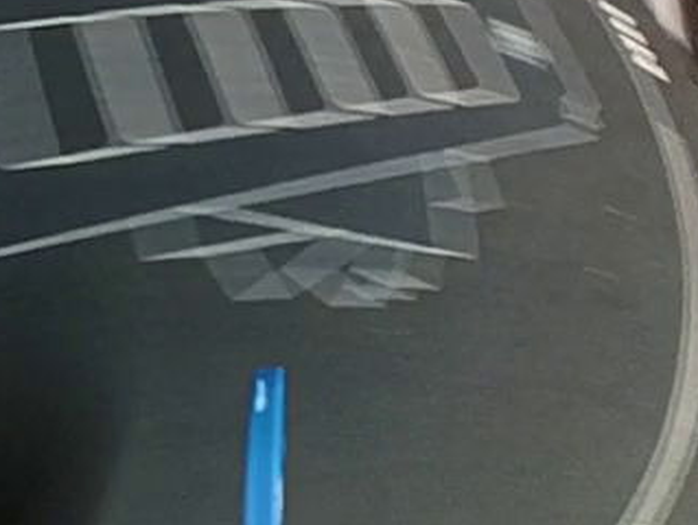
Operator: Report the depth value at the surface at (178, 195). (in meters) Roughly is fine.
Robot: I'd say 0.19 m.
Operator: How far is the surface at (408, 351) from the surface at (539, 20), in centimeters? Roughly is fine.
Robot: Around 17 cm, point to point.
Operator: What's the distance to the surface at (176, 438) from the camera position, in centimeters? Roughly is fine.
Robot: 17 cm from the camera.
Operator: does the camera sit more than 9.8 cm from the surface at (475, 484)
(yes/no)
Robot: yes
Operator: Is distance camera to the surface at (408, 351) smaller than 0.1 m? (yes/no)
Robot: no
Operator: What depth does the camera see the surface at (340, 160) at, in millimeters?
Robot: It's about 220 mm away.
